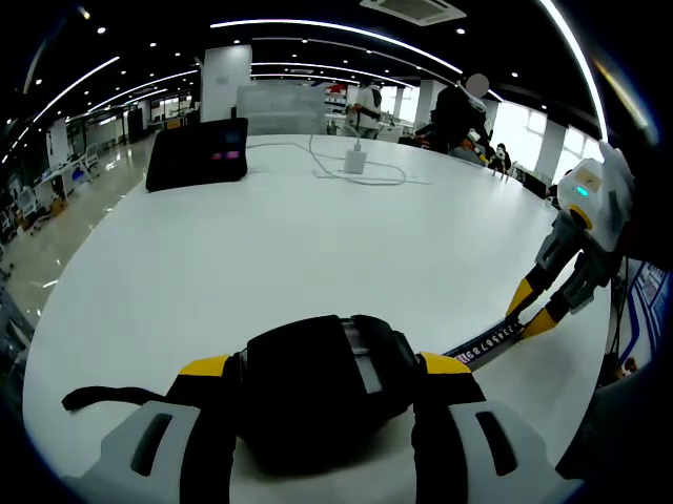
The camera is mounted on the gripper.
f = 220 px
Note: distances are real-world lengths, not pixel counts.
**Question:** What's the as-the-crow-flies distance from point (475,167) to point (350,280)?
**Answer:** Around 1284 millimetres.

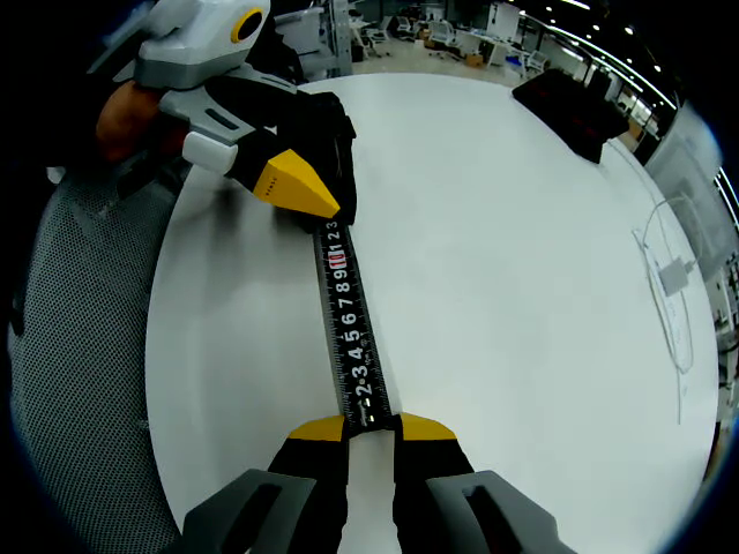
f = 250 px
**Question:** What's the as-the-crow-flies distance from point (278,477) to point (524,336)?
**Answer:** Around 161 millimetres.

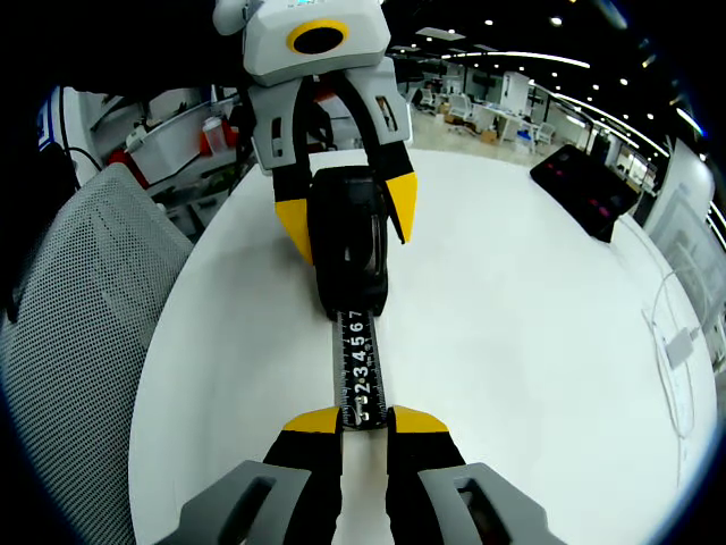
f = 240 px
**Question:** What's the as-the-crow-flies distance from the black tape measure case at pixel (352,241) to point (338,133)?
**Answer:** Around 981 millimetres.

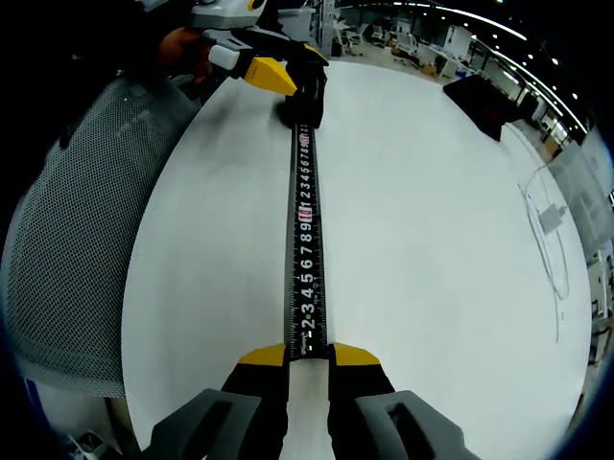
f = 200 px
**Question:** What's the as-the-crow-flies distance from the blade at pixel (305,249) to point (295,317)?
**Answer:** Around 51 millimetres.

